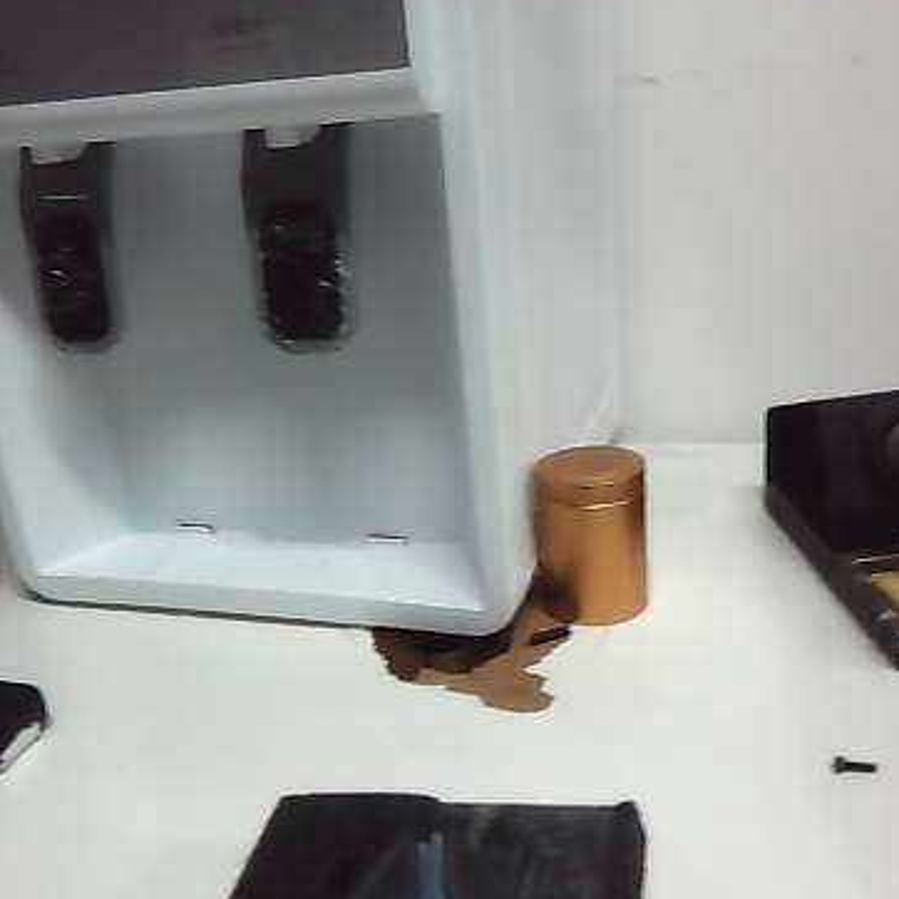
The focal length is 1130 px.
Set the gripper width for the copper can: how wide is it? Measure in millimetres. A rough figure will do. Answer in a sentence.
A gripper closing on the copper can needs an opening of about 45mm.
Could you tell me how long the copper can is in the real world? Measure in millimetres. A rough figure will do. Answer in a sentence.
The physical length of the copper can comes to roughly 74mm.
